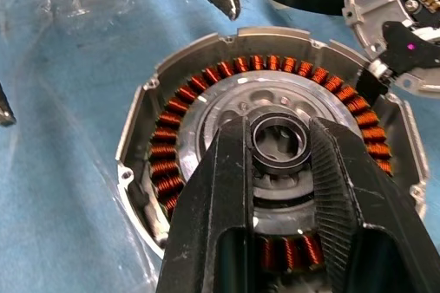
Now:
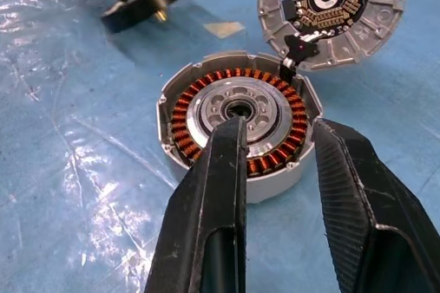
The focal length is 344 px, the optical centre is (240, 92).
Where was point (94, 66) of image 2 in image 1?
[94, 9]
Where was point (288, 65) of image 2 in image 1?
[378, 73]
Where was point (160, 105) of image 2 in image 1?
[147, 92]
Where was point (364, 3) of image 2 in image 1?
out of view
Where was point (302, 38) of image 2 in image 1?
[416, 32]
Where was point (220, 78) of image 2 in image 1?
[257, 68]
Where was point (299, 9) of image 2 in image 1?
out of view
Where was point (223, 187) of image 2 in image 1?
on the gripper
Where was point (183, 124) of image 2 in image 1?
[173, 135]
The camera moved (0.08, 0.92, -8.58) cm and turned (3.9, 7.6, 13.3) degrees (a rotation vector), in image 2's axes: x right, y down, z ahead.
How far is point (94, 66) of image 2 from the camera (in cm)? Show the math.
In image 1: (94, 9)
Lens distortion: small
Without the rotation = (94, 9) rotated by (-3.9, -7.6, -13.3) degrees = (25, 71)
Disparity in x = 25 − 94 = -69 px
Pixels from centre = 25 − 240 = -215 px
Depth = (focal length × move right − pixels from centre × move ahead) / disparity = (344 × 0.08 − (-215) × (-8.58)) / (-69) = (27.52 − 1844.7) / (-69) = -1817.18 / (-69) = 26.3 cm
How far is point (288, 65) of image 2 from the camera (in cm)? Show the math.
In image 1: (378, 73)
Lens distortion: small
Without the rotation = (378, 73) rotated by (-3.9, -7.6, -13.3) degrees = (322, 72)
Disparity in x = 322 − 288 = 34 px
Pixels from centre = 322 − 240 = 82 px
Depth = (focal length × move right − pixels from centre × move ahead) / disparity = (344 × 0.08 − 82 × (-8.58)) / 34 = (27.52 − (-703.56)) / 34 = 731.08 / 34 = 21.5 cm
